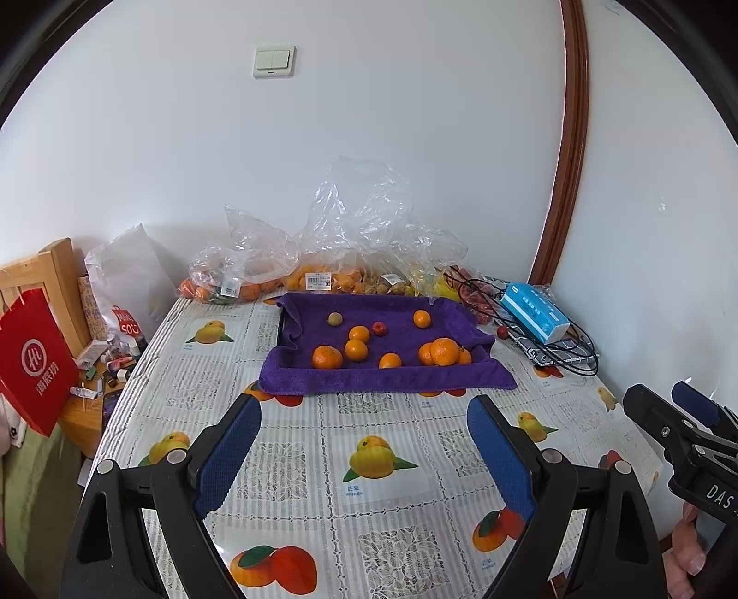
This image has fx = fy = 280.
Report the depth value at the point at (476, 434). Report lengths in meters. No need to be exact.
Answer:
0.10 meters
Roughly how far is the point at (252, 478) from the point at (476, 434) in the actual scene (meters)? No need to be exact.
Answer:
0.26 meters
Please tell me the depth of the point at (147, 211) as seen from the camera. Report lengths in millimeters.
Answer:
526 millimeters
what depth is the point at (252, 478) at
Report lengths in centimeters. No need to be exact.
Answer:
25 centimeters
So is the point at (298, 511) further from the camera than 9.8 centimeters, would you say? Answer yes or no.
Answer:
yes
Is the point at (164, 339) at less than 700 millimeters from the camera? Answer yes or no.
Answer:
yes
